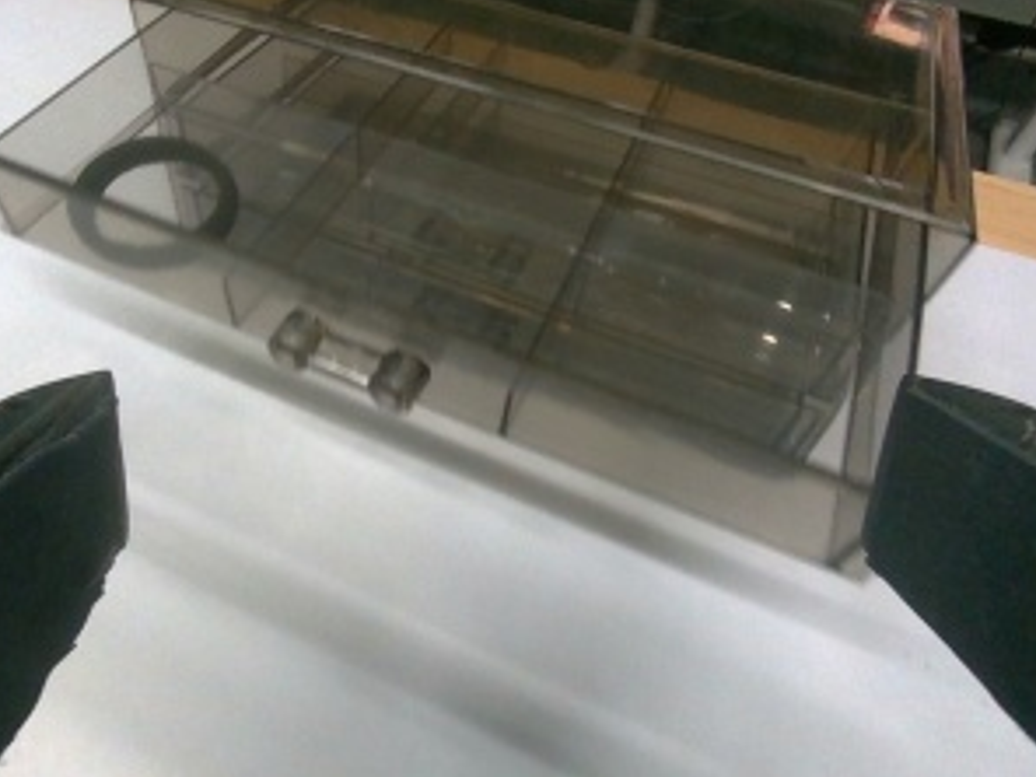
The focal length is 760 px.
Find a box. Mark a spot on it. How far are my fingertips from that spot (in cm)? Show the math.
Where the fingertips would meet: at (474, 418), depth ≈ 11.2 cm
Box: at (554, 183), depth ≈ 20.8 cm
Ahead = object depth − fingertip depth = 20.8 − 11.2 = 9.6 cm
Right of the fingertips ≈ 3.0 cm
Down from the fingertips ≈ -5.7 cm
Distance = √(ahead² + right² + down²) = √(9.6² + 3.0² + (-5.7)²) = 11.6 cm
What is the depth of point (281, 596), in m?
0.22
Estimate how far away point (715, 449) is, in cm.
14.4
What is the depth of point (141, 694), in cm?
19.8
